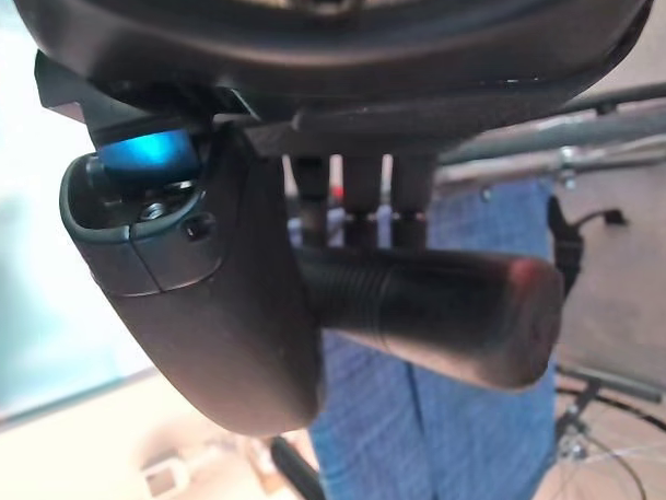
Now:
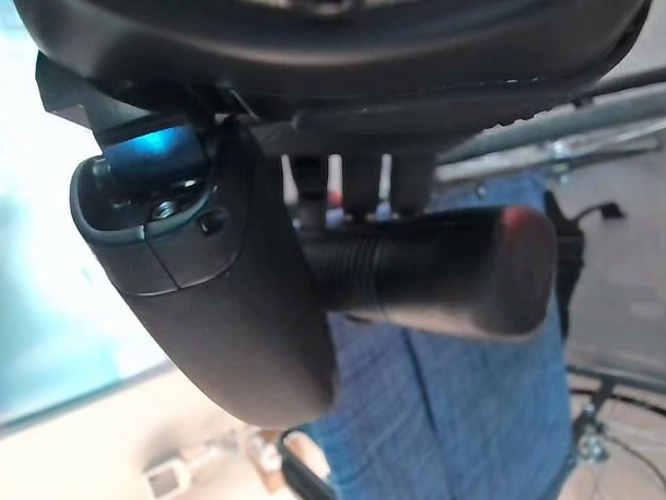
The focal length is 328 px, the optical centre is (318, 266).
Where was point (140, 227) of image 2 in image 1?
[125, 227]
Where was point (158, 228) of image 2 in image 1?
[143, 229]
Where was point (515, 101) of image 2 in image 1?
on the gripper
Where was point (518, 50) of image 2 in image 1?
on the gripper
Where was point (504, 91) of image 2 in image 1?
on the gripper
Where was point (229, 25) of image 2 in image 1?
on the gripper
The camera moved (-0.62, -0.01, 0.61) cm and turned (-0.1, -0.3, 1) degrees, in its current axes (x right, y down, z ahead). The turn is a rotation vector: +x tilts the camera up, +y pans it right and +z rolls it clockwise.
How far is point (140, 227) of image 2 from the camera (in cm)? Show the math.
Same point in image 1: (125, 227)
Lens distortion: small
With the camera's turn undone = (125, 227) rotated by (0.1, 0.3, -1) degrees = (127, 230)
Disparity in x = 127 - 140 = -13 px
Pixels from centre = 127 - 318 = -191 px
Depth = (focal length * move right - pixels from centre * move ahead) / disparity = (328 * (-0.62) - (-191) * 0.61) / (-13) = (-203.36 - (-116.51)) / (-13) = -86.85 / (-13) = 6.7 cm
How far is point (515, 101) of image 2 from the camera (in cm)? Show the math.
Same point in image 1: it moves with the camera, so can't triangulate
Depth: about 7.0 cm
